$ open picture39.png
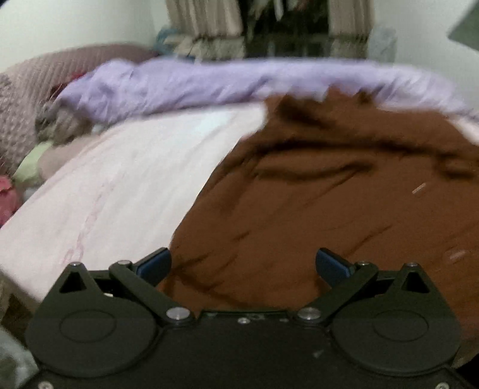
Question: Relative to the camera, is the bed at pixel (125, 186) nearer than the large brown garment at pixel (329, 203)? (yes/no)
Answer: No

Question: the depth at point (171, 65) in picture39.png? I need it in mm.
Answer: 1401 millimetres

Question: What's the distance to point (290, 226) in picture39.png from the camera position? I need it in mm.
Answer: 210 millimetres

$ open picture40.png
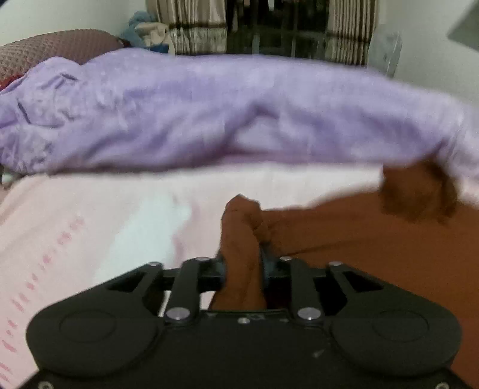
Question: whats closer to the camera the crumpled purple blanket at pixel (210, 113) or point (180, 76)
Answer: The crumpled purple blanket at pixel (210, 113)

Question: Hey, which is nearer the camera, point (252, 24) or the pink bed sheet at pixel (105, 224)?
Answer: The pink bed sheet at pixel (105, 224)

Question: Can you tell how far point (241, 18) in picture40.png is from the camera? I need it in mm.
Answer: 2267 millimetres

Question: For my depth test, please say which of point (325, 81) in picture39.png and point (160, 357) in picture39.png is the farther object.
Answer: Point (325, 81) in picture39.png

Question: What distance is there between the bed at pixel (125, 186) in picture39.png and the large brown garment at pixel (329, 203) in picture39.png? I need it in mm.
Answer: 306 millimetres

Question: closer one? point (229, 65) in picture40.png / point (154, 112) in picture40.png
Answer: Point (154, 112) in picture40.png

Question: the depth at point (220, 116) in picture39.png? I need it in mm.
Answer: 568 millimetres

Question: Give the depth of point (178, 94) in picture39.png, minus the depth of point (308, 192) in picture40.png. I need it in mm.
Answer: 366 millimetres

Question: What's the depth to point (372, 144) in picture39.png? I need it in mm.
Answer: 307 millimetres

